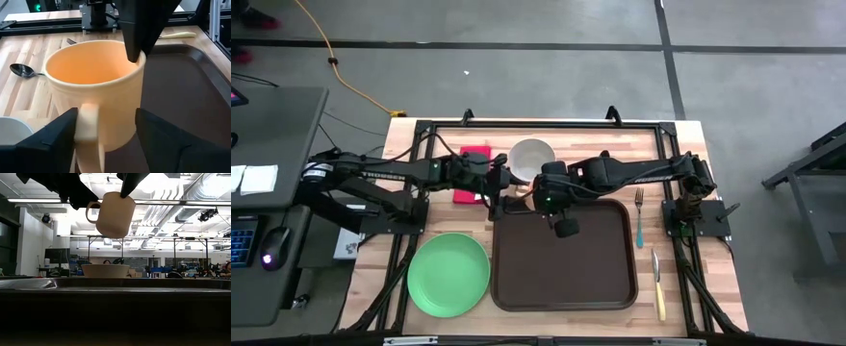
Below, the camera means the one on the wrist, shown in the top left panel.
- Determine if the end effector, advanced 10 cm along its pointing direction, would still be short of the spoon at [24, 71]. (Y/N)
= Y
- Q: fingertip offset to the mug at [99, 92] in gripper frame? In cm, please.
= left by 0.7, up by 1.7, forward by 0.1
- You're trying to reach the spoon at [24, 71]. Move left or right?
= left
